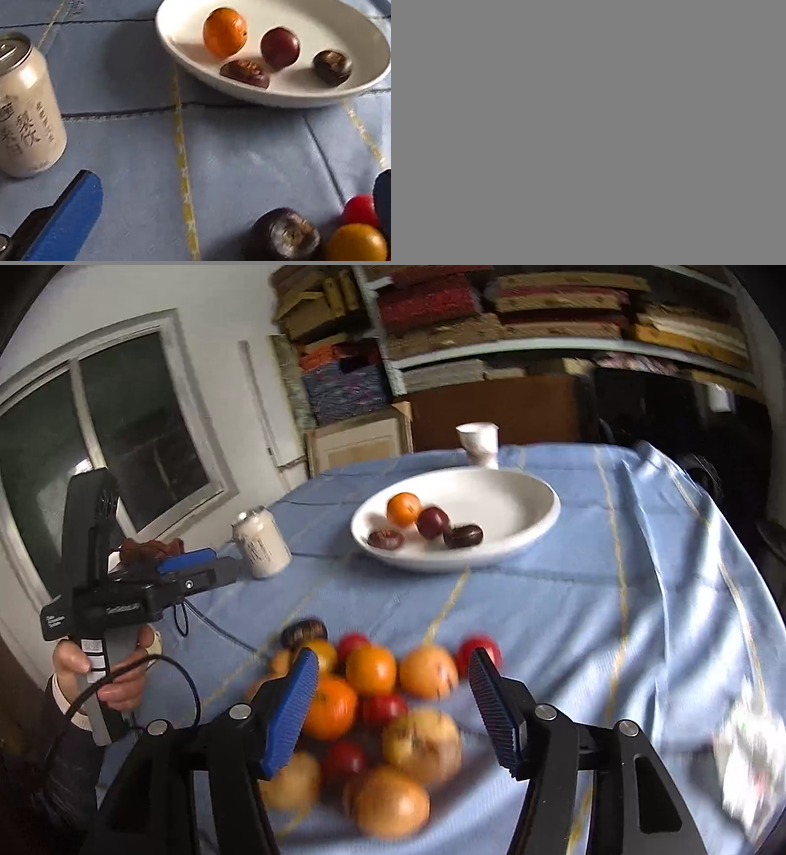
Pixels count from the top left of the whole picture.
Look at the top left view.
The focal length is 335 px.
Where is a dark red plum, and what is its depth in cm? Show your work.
Position in the image: (280, 46)
Endpoints: (271, 29), (288, 66)
Size in pixels = √((288 − 271)² + (66 − 29)²) = 41 px
Physical size ≈ 3.8 cm
Depth = focal length × physical size ÷ size in pixels = 335 × 3.8 ÷ 41 = 31.0 cm
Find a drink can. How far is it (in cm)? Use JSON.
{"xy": [12, 105], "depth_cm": 16.5}
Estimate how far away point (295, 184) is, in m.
0.229
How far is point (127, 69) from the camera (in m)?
0.314
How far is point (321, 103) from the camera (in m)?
0.264
